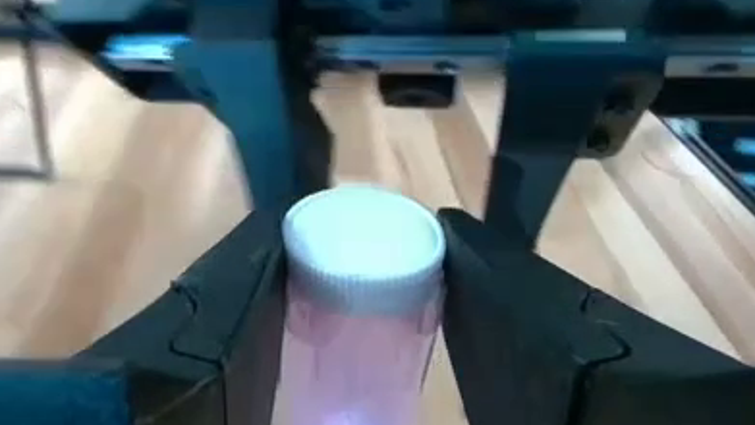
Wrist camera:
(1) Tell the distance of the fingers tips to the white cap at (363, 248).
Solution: 13 millimetres.
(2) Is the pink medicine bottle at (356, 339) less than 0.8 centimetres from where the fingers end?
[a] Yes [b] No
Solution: b
